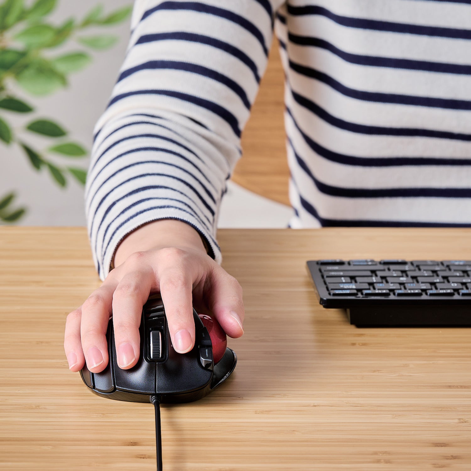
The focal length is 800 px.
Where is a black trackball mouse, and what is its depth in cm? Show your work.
Position in the image: (162, 364)
Edges: (80, 372), (235, 357)
Apparent size = √((235 − 80)² + (372 − 357)²) = 156 px
Real size ≈ 9.0 cm
Distance = focal length × real size ÷ apparent size = 800 × 9.0 ÷ 156 = 46.2 cm
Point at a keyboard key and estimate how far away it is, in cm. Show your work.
Position in the image: (344, 273)
Edges: (321, 272), (370, 273)
Apparent size = √((370 − 321)² + (273 − 272)²) = 49 px
Real size ≈ 3.7 cm
Distance = focal length × real size ÷ apparent size = 800 × 3.7 ÷ 49 = 60.4 cm
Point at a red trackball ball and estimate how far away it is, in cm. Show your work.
Position in the image: (215, 337)
Edges: (205, 314), (222, 357)
Apparent size = √((222 − 205)² + (357 − 314)²) = 46 px
Real size ≈ 2.8 cm
Distance = focal length × real size ÷ apparent size = 800 × 2.8 ÷ 46 = 48.7 cm
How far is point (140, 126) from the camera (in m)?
0.69
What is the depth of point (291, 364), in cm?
50.4
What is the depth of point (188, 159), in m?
0.68
